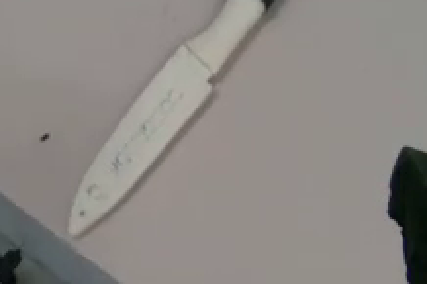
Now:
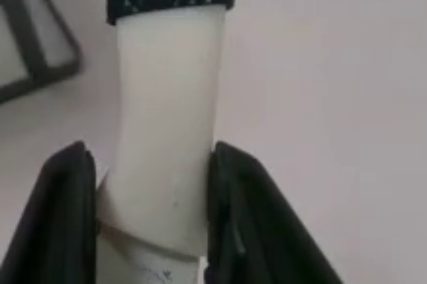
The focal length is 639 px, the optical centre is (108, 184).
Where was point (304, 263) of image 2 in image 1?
on the gripper
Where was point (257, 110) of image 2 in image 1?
out of view
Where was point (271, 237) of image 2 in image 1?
on the gripper
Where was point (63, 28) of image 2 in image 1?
out of view
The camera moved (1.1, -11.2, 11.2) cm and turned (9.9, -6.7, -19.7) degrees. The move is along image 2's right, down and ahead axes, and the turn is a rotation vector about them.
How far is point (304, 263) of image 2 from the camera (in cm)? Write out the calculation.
In image 1: it moves with the camera, so can't triangulate
Depth ≈ 9.1 cm
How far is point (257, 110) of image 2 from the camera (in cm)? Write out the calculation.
In image 1: out of view, so can't triangulate
Depth ≈ 28.2 cm
